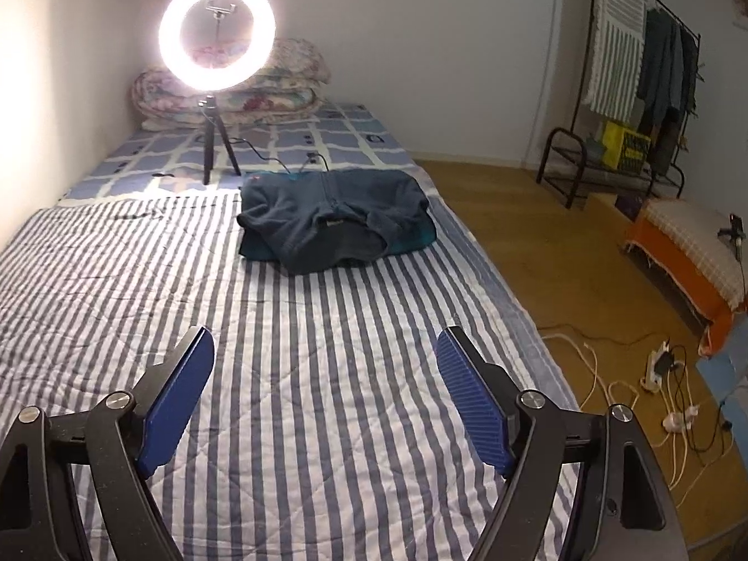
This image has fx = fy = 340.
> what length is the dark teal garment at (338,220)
My estimate is 30.5 cm.
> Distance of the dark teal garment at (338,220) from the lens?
Estimated at 49.6 cm.
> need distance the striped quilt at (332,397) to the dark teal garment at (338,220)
Estimated: 25.5 cm.
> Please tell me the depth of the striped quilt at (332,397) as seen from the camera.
Depth: 32.9 cm.
